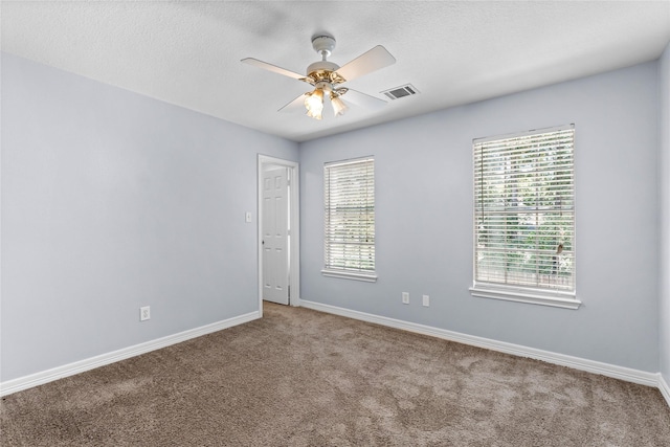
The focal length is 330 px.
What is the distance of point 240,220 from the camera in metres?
4.10

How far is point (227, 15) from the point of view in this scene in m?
1.96

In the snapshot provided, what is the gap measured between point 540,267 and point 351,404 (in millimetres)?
2081

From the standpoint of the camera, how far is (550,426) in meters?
2.01

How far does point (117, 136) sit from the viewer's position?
3.00 meters

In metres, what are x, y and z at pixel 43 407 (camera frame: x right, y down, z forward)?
(-1.97, 1.24, 2.21)

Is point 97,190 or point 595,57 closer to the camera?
point 595,57

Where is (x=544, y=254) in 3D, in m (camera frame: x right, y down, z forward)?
(1.89, 0.28, 2.96)

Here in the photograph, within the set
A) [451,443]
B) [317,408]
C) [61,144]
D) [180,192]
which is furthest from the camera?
[180,192]

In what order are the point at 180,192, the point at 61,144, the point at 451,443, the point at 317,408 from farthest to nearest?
the point at 180,192
the point at 61,144
the point at 317,408
the point at 451,443

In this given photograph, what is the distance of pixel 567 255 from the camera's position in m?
2.85

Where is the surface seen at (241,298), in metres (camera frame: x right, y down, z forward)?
(-1.17, 0.94, 4.12)

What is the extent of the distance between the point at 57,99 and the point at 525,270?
428 centimetres

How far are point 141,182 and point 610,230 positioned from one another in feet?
13.6

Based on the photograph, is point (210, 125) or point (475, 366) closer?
point (475, 366)

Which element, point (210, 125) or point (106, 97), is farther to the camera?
point (210, 125)

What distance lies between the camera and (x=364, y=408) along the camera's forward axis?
221cm

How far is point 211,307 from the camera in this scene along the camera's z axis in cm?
379

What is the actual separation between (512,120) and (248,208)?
10.1 ft

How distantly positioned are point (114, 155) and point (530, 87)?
3.81 meters

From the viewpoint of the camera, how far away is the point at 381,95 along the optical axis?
319 centimetres

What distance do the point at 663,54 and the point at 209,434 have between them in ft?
13.0

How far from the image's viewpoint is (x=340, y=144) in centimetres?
446
